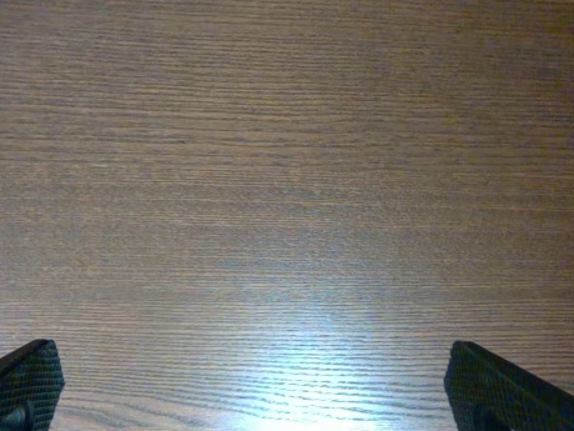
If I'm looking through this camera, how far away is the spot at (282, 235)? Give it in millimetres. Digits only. 252
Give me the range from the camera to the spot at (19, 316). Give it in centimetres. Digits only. 23.5
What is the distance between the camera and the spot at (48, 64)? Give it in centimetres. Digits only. 21.7
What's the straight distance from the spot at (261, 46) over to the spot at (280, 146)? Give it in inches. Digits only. 2.3
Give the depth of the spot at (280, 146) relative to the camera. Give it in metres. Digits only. 0.244
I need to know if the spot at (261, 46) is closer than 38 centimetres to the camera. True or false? true
